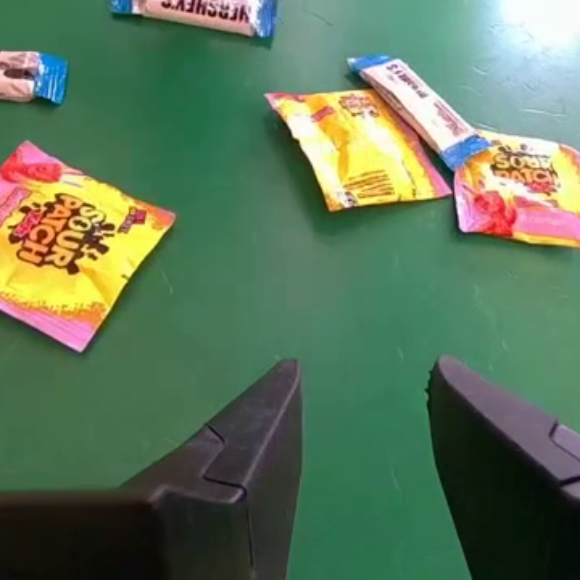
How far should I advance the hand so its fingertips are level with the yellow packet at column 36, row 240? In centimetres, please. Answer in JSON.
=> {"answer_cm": 11.3}
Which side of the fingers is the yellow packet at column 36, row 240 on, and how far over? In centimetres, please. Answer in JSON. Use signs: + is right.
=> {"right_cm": -12.9}
